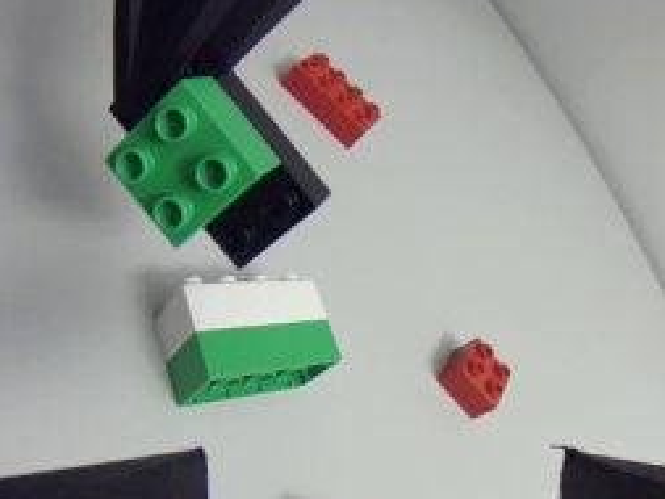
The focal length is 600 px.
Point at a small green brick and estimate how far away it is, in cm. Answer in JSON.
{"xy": [237, 363], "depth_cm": 21.3}
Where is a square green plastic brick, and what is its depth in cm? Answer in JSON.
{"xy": [190, 156], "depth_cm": 13.6}
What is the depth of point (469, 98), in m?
0.547
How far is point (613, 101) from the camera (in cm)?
70.0
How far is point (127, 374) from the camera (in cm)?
21.4
